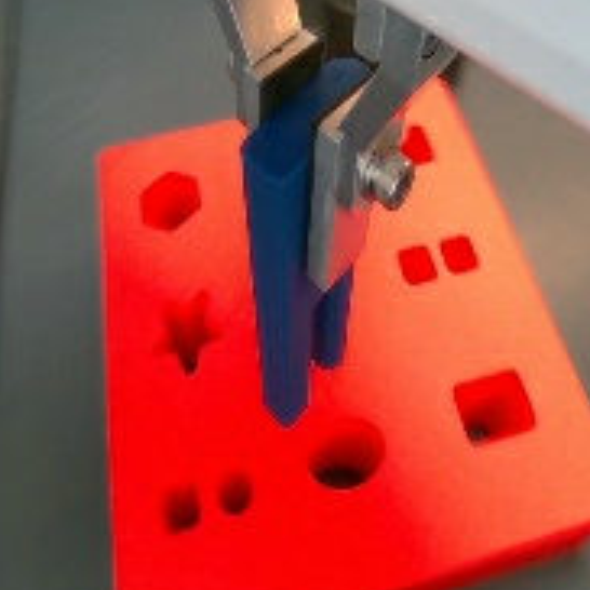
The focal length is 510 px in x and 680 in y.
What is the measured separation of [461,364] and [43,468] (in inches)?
9.13

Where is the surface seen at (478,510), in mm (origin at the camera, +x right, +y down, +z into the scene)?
(81, 72, 224)

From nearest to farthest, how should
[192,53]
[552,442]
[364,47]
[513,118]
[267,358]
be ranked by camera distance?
[364,47]
[267,358]
[552,442]
[513,118]
[192,53]

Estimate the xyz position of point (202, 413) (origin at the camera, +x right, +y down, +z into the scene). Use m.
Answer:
(-0.045, 0.043, 0.242)

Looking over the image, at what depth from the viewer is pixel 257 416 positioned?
0.795ft

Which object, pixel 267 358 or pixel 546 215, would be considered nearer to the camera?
pixel 267 358

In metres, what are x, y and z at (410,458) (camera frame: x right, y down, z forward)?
(0.053, 0.057, 0.234)

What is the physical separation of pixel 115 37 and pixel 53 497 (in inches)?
12.20

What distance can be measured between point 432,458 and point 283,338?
0.379ft

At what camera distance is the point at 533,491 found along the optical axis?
22.9 centimetres

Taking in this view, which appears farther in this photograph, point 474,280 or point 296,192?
point 474,280

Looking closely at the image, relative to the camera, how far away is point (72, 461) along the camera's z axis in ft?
0.92

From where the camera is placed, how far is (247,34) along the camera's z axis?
12.2cm

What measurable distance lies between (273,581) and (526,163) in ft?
0.99

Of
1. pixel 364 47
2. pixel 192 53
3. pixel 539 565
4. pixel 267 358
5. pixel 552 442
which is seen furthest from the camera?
pixel 192 53

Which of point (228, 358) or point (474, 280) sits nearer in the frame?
point (228, 358)

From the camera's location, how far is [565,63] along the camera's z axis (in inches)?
2.48

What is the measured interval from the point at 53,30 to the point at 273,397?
398mm

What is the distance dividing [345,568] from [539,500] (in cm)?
9.1

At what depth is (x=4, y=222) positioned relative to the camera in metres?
0.35

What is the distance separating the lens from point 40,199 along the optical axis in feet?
1.20

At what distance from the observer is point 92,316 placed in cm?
32.2

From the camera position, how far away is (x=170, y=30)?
451 millimetres
